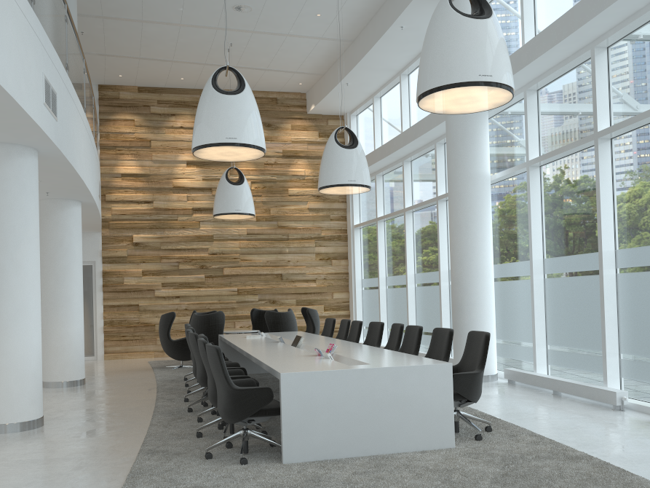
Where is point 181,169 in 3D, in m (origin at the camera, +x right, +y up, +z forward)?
(-3.58, 1.85, 16.32)

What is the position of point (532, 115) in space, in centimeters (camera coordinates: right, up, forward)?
(296, 183, 929)

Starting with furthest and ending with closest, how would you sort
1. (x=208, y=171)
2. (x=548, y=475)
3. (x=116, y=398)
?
(x=208, y=171) → (x=116, y=398) → (x=548, y=475)

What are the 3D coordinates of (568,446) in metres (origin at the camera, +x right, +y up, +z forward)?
(2.06, -1.71, 5.33)

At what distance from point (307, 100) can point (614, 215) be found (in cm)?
1075

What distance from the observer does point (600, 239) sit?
7.59 m

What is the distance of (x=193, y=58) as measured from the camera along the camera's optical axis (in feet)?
47.8

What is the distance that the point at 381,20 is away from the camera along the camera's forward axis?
481 inches

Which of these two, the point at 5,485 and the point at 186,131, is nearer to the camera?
the point at 5,485

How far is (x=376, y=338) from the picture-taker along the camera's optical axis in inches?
356

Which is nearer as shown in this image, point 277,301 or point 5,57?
point 5,57

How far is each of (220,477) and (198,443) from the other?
1.23 m

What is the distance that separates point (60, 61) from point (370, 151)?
947cm

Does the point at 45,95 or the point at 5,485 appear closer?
the point at 5,485

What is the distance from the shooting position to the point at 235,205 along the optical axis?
43.4 feet

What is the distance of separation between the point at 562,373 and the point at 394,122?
25.7 ft

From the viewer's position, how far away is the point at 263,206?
54.7 ft

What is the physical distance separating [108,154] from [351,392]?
12.5 m

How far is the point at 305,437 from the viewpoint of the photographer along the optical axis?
5.14m

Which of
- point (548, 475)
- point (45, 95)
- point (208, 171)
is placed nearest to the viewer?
point (548, 475)

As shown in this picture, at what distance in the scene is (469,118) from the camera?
9.88 m

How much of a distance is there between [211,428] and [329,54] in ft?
33.1

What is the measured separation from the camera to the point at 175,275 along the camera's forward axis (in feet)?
52.7
